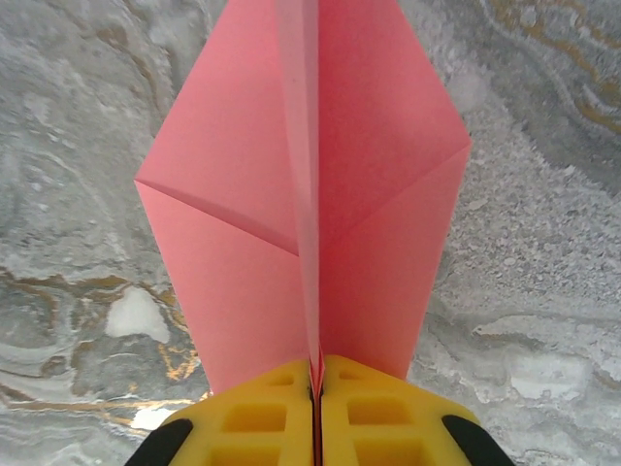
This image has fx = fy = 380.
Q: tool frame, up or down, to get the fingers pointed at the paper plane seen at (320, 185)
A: Up.
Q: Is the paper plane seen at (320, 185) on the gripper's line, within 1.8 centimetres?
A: No.
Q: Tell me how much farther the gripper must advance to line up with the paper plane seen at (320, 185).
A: About 24 millimetres.
